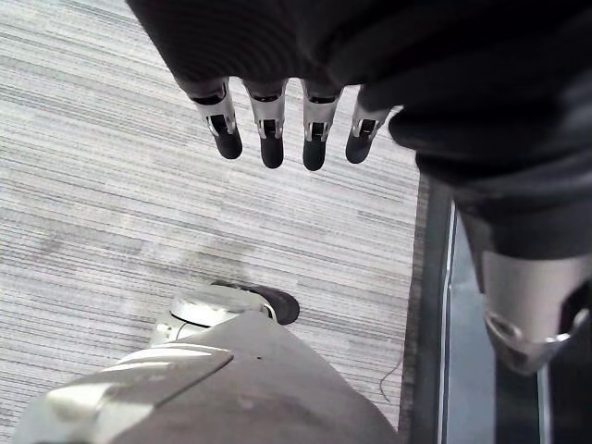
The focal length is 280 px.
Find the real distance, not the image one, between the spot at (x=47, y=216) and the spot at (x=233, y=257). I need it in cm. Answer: 33.3
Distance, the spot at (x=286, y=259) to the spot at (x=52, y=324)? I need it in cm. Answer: 41.2
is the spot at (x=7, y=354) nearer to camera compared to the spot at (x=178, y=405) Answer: Nope
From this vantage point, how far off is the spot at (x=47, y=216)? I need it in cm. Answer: 50.2
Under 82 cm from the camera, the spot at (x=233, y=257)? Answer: Yep
